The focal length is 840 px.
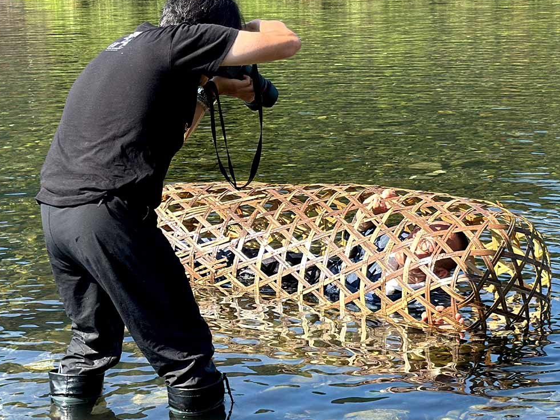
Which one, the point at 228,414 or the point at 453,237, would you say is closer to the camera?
the point at 228,414

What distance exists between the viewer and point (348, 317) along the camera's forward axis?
667cm

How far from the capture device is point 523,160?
11363 millimetres

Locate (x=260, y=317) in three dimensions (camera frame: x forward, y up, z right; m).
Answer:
(6.73, -0.87, -0.15)

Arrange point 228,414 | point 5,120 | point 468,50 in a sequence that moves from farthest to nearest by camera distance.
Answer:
point 468,50 > point 5,120 > point 228,414

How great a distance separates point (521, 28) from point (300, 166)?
1728 cm

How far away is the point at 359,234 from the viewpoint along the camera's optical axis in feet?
21.1

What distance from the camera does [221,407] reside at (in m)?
4.97

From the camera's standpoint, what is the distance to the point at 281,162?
11.7 meters

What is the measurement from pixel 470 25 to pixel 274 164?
17961 mm

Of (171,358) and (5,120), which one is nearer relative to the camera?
(171,358)

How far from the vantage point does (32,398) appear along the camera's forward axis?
17.5 feet

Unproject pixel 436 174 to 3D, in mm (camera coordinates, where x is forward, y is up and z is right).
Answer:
(10791, 459, 2025)

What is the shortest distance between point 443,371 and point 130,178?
9.00 ft

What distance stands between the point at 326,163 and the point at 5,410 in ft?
23.3

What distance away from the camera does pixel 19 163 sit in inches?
477

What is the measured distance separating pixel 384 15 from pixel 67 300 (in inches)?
1145

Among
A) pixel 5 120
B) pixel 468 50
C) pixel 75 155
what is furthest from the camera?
pixel 468 50

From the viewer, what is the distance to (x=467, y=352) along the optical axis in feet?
19.6

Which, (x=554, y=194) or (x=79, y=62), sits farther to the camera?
(x=79, y=62)

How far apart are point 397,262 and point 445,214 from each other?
600 mm

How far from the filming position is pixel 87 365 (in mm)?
4756

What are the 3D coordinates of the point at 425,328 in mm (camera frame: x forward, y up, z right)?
(6309, -896, 1103)
